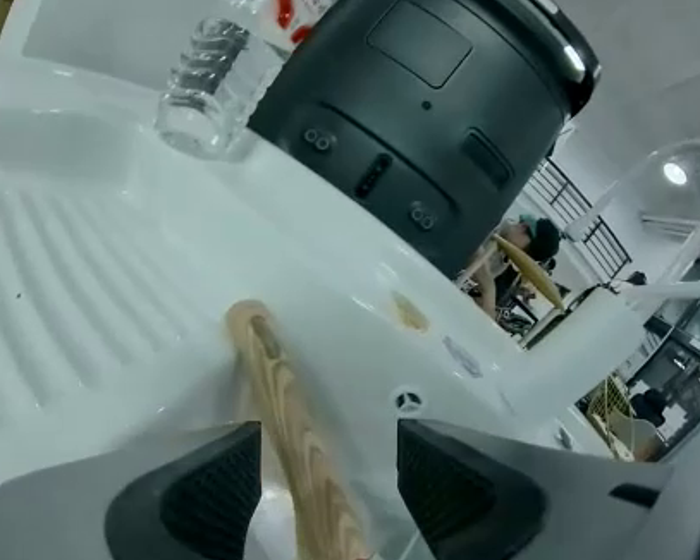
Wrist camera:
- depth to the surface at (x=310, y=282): 0.16m
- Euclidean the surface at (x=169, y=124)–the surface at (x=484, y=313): 0.31m
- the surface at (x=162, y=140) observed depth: 0.15m
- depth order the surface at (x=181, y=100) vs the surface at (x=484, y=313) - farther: the surface at (x=484, y=313)
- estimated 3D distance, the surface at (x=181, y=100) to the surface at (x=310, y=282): 0.16m
